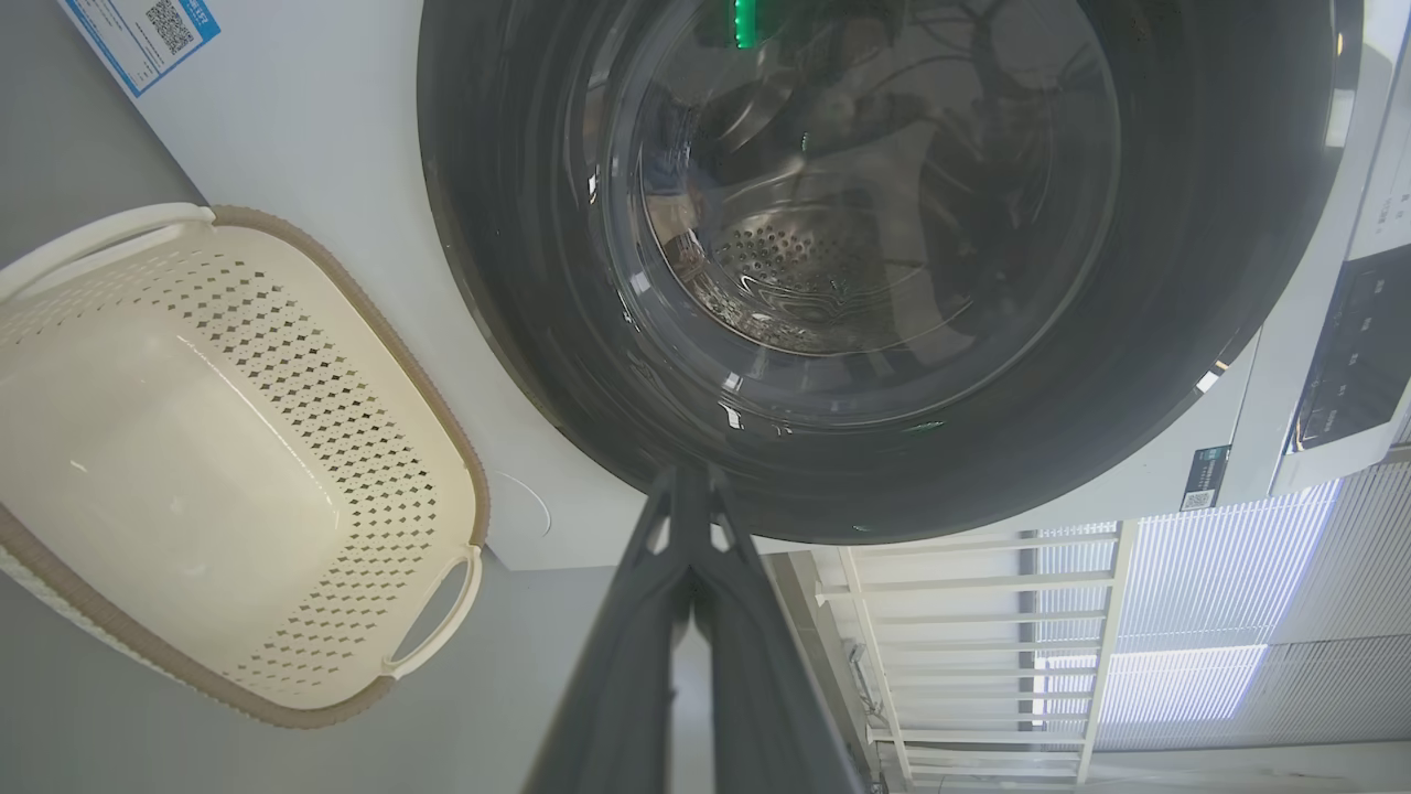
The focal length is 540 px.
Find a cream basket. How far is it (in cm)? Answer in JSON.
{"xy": [243, 481], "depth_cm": 40.2}
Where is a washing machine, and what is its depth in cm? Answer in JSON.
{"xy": [948, 260], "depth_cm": 35.3}
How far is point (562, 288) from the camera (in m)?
0.341
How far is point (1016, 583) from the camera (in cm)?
162.2
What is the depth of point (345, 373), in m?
0.401
